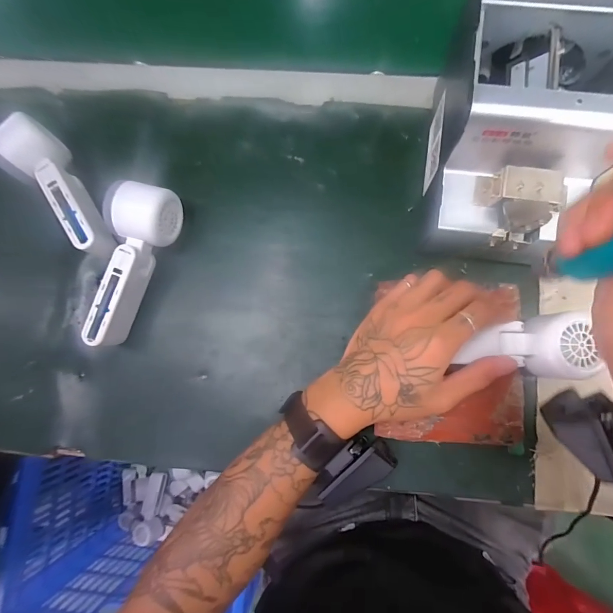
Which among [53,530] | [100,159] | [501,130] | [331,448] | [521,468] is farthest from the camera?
[53,530]

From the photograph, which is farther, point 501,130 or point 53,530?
point 53,530

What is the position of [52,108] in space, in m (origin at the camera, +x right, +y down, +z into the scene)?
(-0.276, -0.216, 0.412)

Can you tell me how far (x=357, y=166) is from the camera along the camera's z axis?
0.386m

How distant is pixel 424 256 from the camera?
36.6cm

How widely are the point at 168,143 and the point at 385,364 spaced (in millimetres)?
344

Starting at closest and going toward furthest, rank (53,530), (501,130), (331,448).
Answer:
(501,130) < (331,448) < (53,530)

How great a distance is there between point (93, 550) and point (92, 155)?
902 mm

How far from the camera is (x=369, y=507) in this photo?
46.5cm

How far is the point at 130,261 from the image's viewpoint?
0.352 metres

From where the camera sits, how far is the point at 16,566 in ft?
2.248

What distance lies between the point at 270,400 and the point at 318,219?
0.200 meters

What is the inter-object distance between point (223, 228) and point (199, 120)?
0.128 metres

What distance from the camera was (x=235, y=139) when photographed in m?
0.398

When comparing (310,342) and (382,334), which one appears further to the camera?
(310,342)

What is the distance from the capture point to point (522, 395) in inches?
11.73

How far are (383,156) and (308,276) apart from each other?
155mm

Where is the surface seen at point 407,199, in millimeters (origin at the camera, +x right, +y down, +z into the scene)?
(109, -115, 375)

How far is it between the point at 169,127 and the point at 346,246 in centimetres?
24.2

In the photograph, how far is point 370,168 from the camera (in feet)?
1.263

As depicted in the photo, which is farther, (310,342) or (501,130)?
(310,342)

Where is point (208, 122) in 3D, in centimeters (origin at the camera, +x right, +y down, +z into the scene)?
(-10.7, -20.4, 40.4)

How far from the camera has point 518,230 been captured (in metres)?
0.285
